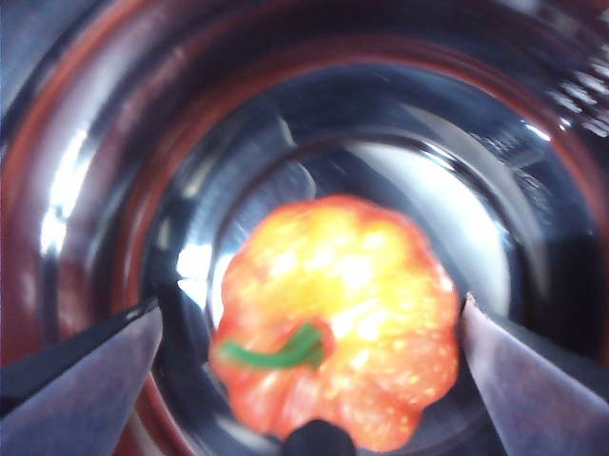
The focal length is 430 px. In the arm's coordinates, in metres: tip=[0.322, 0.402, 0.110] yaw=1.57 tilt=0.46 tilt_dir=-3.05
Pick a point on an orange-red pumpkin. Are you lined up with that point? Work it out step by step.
Orange-red pumpkin: at (338, 313)
Spot straight below the gripper: (311, 309)
Offset right in the picture ≈ 0.008 m
Offset up in the picture ≈ 0.002 m
Picture right, in the arm's axes = (cos(yaw), sin(yaw)) = (cos(1.57), sin(1.57)) = (0.001, 1.000)
Picture up, in the arm's axes = (-sin(yaw), cos(yaw)) = (-1.000, 0.001)
Move = offset right × picture right + offset up × picture up = 0.008 × (0.001, 1.000) + 0.002 × (-1.000, 0.001) = (-0.002, 0.008) m
Goal = tip + move = (0.322, 0.402) + (-0.002, 0.008) = (0.320, 0.410) m
Length of the move = √((-0.002)² + 0.008²) = 0.008 m
Lined up (within 0.02 m)? 0.008 < 0.02, so yes
